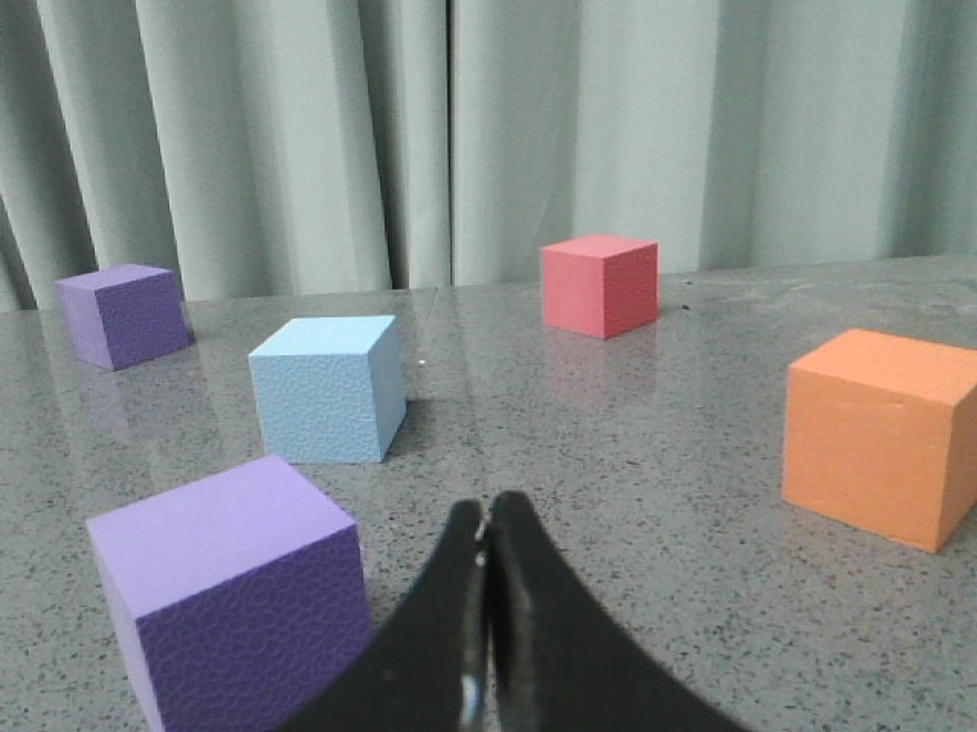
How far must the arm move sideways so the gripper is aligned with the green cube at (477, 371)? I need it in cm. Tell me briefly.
No green cube in view, so I can't say.
How far forward along the approach axis does the purple cube at (237, 604) sit relative to the gripper's fingertips? I need it in cm. Tell me briefly.
6.4 cm or so.
Find an orange cube. Give the pixel, then the depth in cm.
(881, 436), 28.2 cm
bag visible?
No
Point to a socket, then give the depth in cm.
No socket in view, so I can't say.
Locate the pebbled blue block with one point.
(330, 388)
